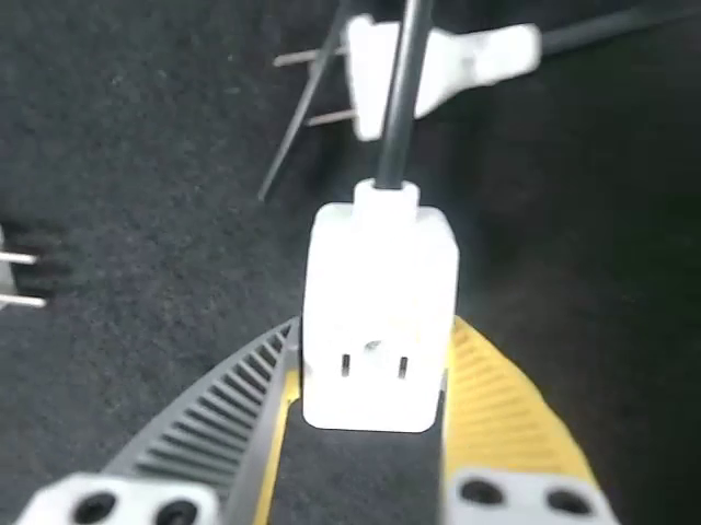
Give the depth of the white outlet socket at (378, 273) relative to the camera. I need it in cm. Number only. 10
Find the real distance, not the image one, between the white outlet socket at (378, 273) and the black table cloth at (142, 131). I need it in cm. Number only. 6
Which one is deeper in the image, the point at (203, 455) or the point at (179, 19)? point at (179, 19)
